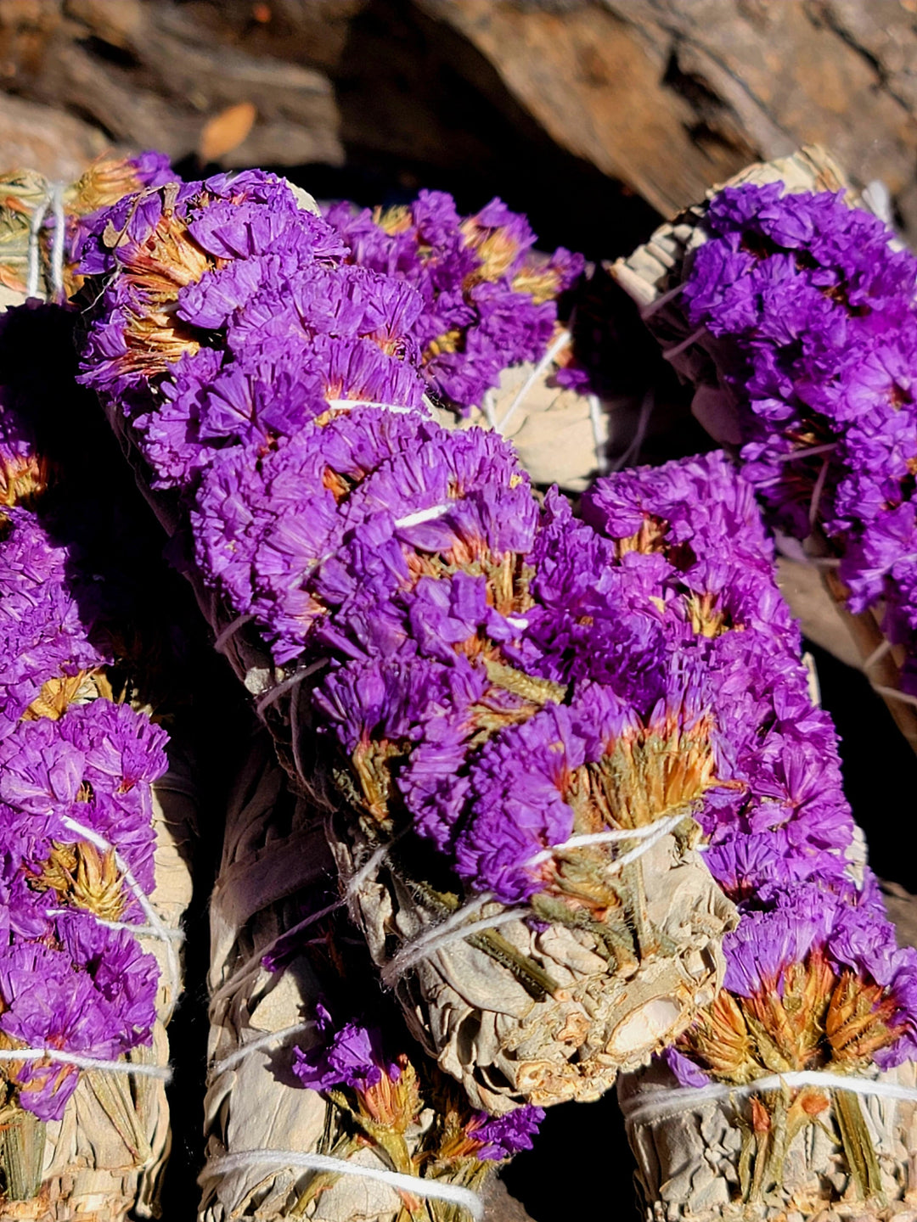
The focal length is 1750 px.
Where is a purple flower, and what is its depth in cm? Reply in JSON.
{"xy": [344, 1057], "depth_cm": 17.9}
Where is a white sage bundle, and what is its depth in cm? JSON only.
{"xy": [419, 657], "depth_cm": 16.1}
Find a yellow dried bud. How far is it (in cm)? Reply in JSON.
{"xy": [83, 879], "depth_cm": 18.7}
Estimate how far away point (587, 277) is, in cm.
24.2
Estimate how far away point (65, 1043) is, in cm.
18.0
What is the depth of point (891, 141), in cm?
27.2
